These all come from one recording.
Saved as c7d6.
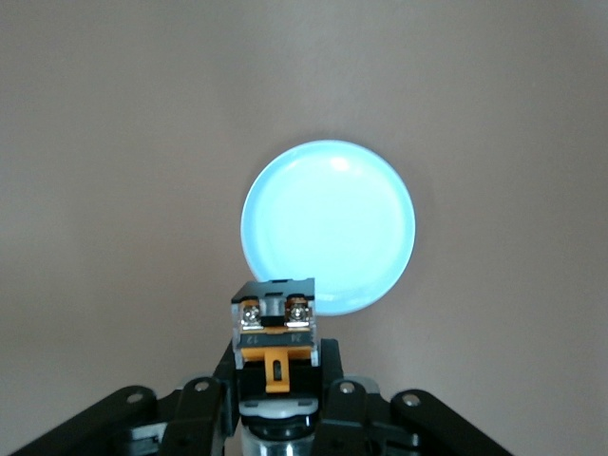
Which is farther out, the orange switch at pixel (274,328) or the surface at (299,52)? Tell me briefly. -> Looks like the surface at (299,52).
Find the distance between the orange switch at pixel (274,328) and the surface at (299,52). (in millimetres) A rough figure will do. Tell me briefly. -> Roughly 349 mm in a straight line.
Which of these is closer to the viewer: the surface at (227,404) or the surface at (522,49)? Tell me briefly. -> The surface at (227,404) is in front.
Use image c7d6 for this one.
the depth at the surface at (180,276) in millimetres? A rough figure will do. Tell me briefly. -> Close to 429 mm.
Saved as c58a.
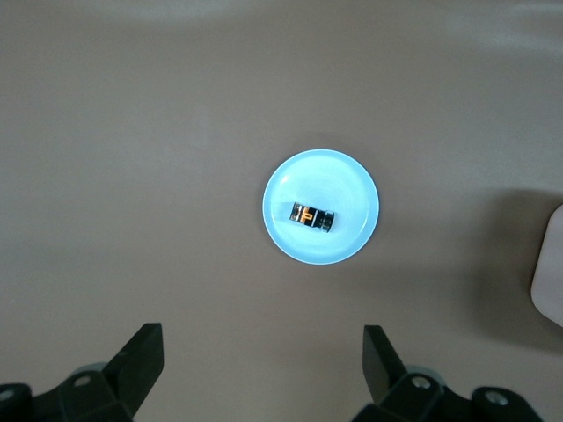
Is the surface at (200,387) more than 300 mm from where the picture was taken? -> Yes.
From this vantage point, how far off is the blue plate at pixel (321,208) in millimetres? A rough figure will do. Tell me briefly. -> The depth is 562 mm.
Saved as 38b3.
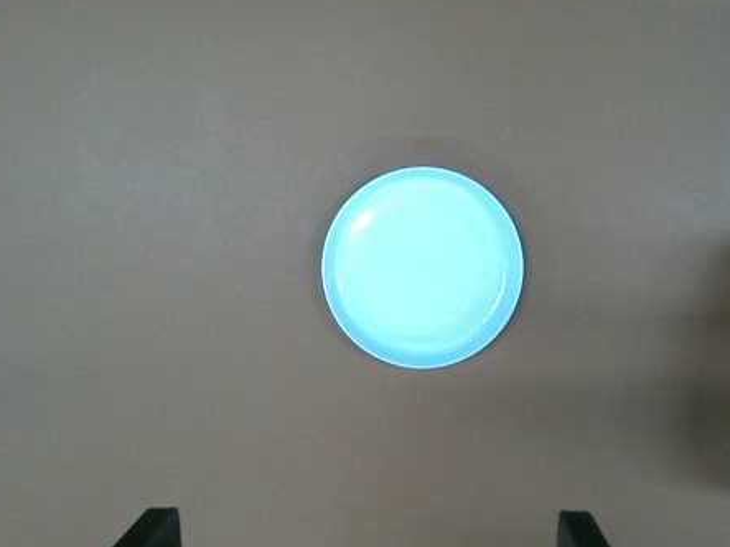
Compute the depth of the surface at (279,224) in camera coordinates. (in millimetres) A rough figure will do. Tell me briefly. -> That's 614 mm.
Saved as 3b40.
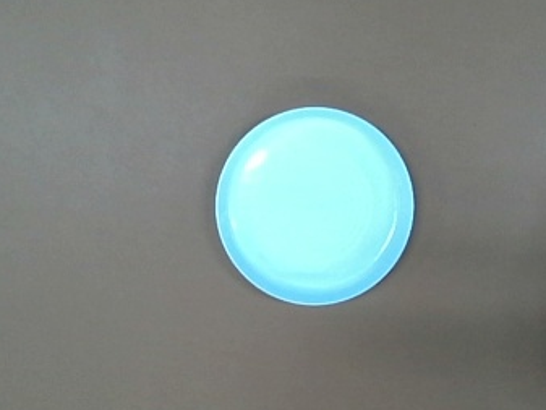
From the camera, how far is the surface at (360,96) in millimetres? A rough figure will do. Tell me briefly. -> 601 mm or so.
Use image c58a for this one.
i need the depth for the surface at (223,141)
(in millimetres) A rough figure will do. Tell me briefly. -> Its depth is about 566 mm.
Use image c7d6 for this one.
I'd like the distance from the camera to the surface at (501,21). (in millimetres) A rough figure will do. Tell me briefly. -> I'd say 377 mm.
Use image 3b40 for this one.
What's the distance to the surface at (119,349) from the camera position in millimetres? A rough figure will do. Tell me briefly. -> The depth is 623 mm.
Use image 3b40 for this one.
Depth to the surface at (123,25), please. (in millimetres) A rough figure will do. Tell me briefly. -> Its depth is about 609 mm.
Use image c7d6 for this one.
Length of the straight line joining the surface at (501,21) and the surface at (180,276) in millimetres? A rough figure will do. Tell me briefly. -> It's about 444 mm.
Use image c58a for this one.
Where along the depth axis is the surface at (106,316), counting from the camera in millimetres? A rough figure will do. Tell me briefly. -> I'd estimate 603 mm.
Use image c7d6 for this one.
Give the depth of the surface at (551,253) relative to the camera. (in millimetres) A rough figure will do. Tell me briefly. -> 400 mm, roughly.
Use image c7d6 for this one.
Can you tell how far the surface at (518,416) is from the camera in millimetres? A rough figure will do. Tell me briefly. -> Around 423 mm.
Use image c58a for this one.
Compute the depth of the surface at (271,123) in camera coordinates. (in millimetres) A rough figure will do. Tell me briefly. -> Estimated at 559 mm.
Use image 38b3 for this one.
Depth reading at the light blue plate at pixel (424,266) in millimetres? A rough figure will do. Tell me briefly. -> Around 602 mm.
